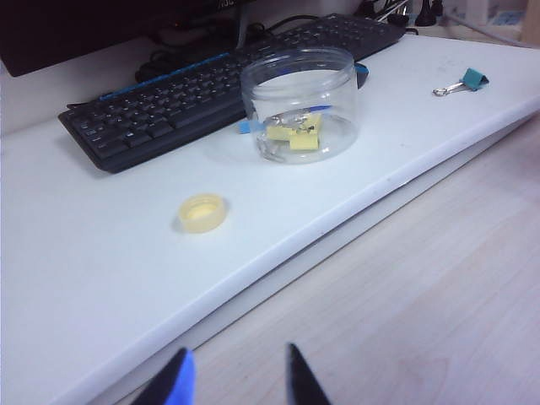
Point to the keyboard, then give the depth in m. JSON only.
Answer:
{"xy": [211, 94], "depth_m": 0.434}

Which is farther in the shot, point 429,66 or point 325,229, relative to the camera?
point 429,66

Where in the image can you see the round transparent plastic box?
(299,101)

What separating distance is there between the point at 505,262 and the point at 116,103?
0.416 meters

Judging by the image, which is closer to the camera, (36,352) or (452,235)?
(36,352)

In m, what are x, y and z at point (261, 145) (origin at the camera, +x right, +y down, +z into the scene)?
(-0.014, -0.052, 0.341)

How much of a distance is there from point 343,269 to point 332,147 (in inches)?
4.04

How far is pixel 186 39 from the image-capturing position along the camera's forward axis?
59.0 cm

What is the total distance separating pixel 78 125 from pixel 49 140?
93 millimetres

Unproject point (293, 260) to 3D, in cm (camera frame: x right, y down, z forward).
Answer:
(1.2, 4.1, 27.5)

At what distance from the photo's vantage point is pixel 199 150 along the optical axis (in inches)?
15.01

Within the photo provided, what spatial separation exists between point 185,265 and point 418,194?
21.7cm

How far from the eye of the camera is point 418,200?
0.354 m

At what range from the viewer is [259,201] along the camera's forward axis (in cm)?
29.6

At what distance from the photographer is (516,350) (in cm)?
23.0

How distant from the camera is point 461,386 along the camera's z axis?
0.716 feet

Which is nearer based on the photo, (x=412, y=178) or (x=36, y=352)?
(x=36, y=352)

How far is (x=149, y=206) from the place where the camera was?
1.036ft

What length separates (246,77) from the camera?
0.341 m
